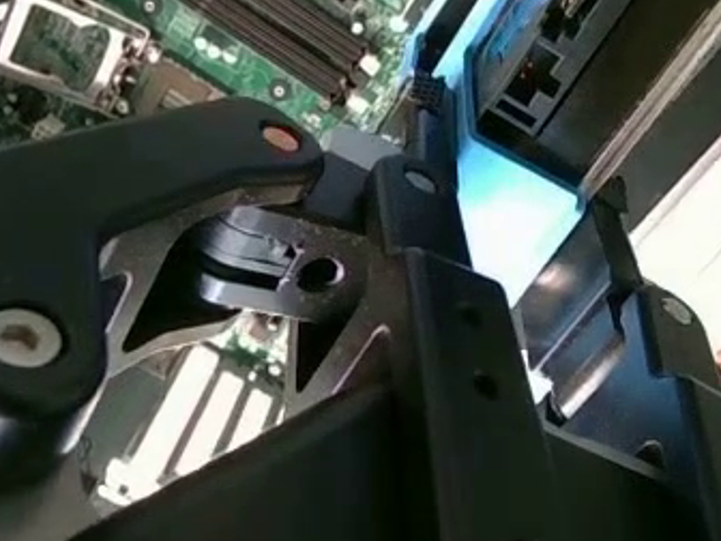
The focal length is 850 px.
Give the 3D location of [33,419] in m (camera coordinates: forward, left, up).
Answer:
(0.066, 0.024, -0.011)

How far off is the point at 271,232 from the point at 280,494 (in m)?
0.045

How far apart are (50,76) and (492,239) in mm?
360

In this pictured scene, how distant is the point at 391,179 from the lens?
116mm

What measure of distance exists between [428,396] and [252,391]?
0.460 meters

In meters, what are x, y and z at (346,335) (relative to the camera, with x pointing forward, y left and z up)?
(0.102, 0.001, -0.008)

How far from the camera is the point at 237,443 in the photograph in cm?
49.0

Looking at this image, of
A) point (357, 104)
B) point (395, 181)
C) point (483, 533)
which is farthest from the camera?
point (357, 104)

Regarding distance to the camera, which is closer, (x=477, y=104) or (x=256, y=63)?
(x=477, y=104)

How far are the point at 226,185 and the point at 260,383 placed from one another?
44.5cm

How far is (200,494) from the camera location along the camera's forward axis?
0.067 m

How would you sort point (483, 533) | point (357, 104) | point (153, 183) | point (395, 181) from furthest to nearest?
point (357, 104) > point (395, 181) > point (153, 183) > point (483, 533)

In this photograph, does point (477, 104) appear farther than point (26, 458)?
Yes

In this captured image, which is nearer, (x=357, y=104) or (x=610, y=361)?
(x=610, y=361)

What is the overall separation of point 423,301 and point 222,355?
459 millimetres

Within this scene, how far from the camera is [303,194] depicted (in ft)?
0.365

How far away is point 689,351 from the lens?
115 millimetres

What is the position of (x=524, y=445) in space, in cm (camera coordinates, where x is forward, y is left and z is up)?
(7.7, -1.5, -1.6)

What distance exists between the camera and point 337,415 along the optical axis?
0.080 m

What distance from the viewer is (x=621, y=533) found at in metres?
0.082

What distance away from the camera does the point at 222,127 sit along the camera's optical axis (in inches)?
4.21

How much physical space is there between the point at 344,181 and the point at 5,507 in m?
0.064

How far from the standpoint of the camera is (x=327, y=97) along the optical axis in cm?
43.1
